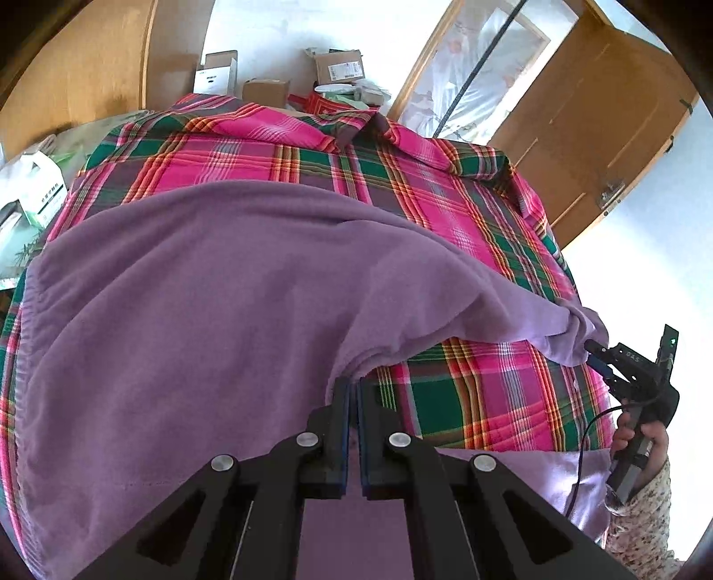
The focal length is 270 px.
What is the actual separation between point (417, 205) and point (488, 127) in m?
1.812

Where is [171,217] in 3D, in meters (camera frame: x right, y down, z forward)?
(-0.128, -0.067, 0.154)

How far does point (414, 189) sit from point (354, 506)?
13.22 inches

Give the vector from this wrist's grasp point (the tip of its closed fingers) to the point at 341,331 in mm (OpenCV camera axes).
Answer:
(-7, -23, 37)

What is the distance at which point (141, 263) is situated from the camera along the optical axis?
5.35 inches

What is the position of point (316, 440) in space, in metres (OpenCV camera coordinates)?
(-0.011, 0.037, 0.073)

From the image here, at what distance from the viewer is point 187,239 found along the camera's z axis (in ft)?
0.521

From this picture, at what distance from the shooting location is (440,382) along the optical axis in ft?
0.626

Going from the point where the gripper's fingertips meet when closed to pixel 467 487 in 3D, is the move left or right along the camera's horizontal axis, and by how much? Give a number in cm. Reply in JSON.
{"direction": "right", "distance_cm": 3.2}

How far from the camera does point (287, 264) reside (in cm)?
18.3

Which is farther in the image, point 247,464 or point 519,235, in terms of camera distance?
point 519,235

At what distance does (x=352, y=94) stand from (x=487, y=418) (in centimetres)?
116.1

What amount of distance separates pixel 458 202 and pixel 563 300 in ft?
0.709

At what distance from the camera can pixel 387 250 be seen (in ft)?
0.657

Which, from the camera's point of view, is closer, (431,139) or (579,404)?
(579,404)

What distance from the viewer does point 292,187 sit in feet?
0.670

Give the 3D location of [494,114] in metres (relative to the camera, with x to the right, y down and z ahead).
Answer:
(0.959, -1.337, 1.299)

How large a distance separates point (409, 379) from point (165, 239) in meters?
0.197

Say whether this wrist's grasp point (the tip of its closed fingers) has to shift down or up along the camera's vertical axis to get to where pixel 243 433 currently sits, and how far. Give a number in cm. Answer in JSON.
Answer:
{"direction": "down", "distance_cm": 2.6}

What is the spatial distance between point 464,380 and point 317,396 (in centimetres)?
12.1

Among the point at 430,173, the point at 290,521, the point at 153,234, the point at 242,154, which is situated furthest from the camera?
the point at 430,173

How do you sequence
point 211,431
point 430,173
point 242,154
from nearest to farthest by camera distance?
point 211,431, point 242,154, point 430,173

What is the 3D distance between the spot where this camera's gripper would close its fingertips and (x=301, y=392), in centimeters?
3.0

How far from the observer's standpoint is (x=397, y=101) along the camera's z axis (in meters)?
1.030

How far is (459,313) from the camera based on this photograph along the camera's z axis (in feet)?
0.604

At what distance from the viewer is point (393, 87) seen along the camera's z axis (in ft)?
3.142

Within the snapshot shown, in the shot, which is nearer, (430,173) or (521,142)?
(430,173)
